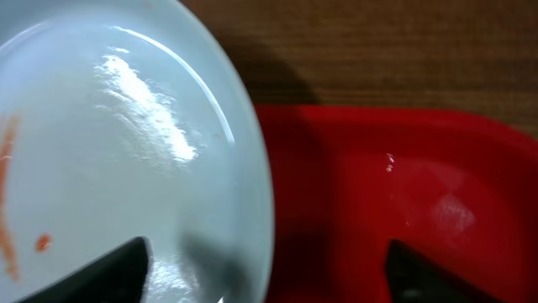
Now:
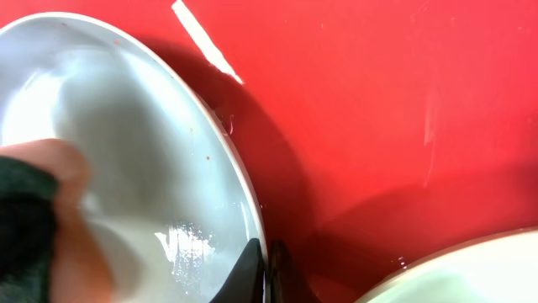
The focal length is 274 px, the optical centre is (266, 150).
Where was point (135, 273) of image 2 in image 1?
out of view
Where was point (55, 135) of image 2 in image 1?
out of view
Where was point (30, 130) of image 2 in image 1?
out of view
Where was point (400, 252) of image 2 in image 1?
out of view
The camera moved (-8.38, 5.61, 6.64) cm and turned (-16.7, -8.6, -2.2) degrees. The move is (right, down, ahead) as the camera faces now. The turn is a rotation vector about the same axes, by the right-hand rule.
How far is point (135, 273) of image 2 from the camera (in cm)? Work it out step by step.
Match in image 1: out of view, so can't triangulate
Depth ~ 12.5 cm
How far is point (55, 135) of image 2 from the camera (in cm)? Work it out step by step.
Match in image 1: out of view, so can't triangulate
Depth ~ 13.6 cm
